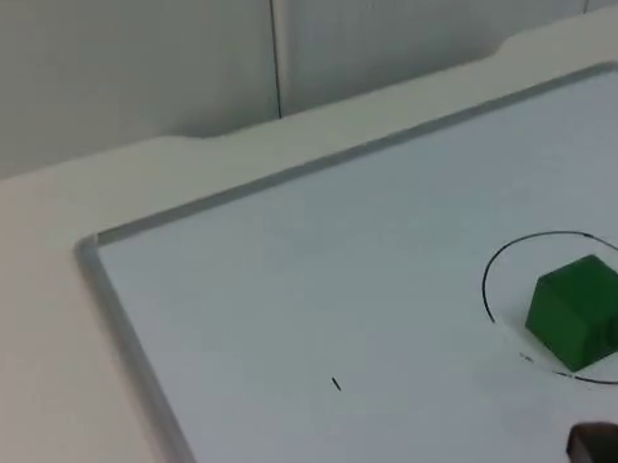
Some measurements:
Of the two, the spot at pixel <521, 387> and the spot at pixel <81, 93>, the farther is the spot at pixel <81, 93>.
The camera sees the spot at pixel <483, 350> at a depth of 551 mm.
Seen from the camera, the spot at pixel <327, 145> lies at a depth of 769 mm.
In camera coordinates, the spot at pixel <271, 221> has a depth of 673 mm.
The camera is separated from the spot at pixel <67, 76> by 718 mm.
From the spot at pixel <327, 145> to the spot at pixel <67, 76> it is 245 mm.
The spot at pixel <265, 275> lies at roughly 620 mm from the camera.
